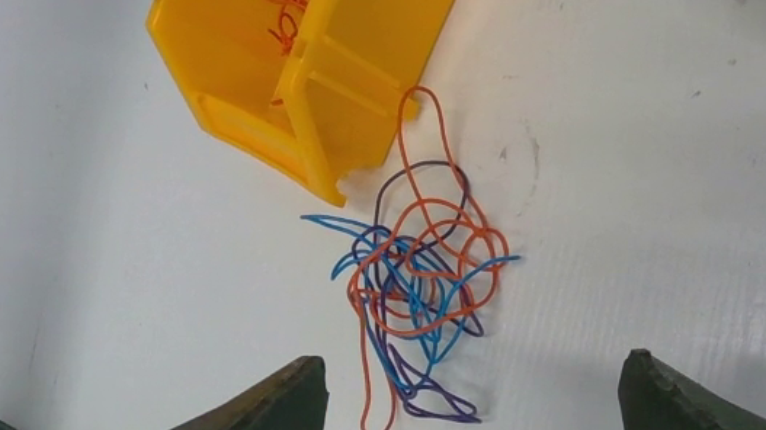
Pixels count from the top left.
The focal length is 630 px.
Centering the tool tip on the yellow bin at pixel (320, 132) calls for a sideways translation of 6.7 centimetres to the left.
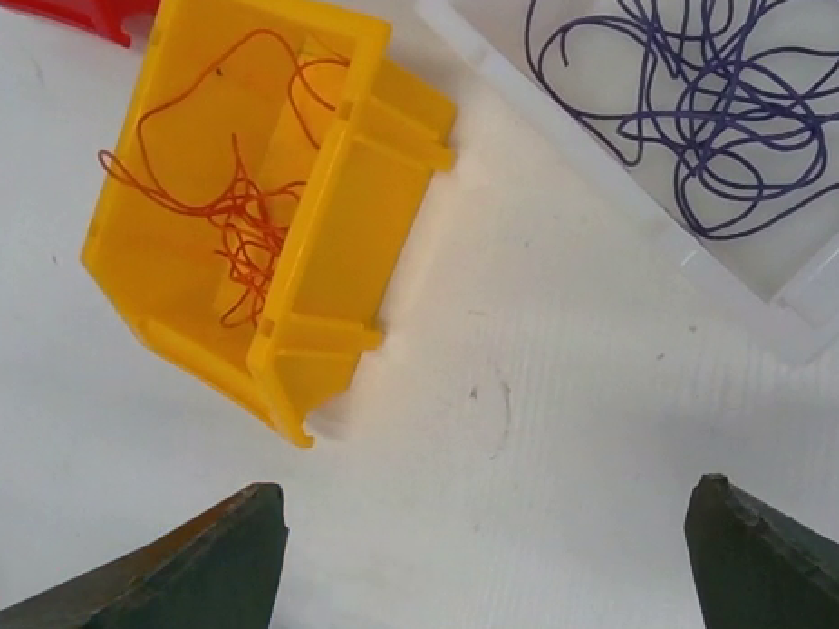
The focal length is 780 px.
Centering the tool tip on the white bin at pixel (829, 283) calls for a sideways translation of 11.5 centimetres to the right.
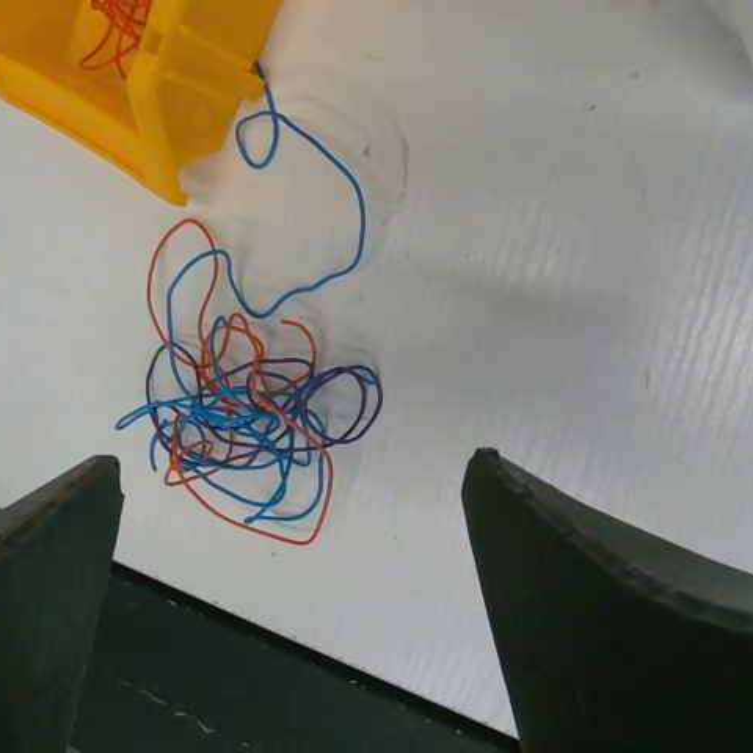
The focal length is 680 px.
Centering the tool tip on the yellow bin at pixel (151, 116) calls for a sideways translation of 5.1 centimetres to the left.
